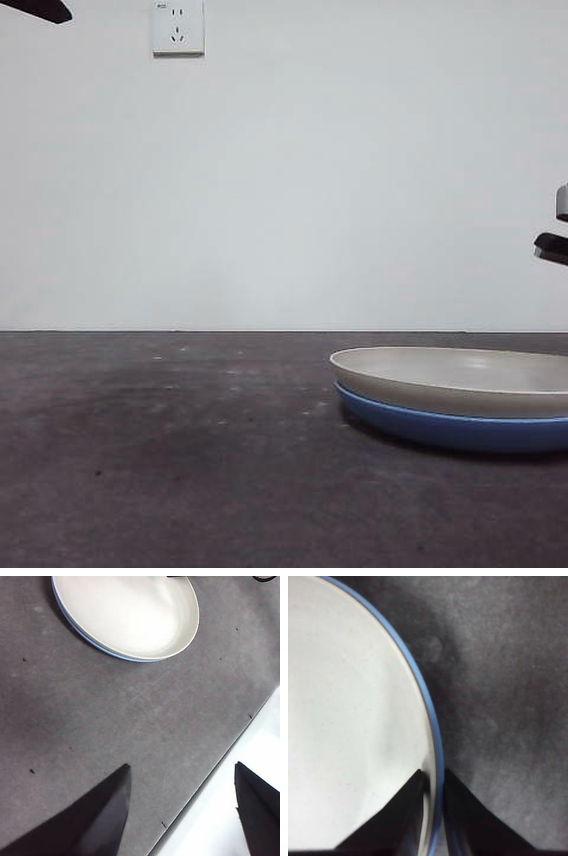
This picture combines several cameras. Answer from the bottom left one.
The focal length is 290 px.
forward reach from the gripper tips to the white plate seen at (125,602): 0.337 metres
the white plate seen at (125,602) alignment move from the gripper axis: Left: 0.083 metres / up: 0.056 metres
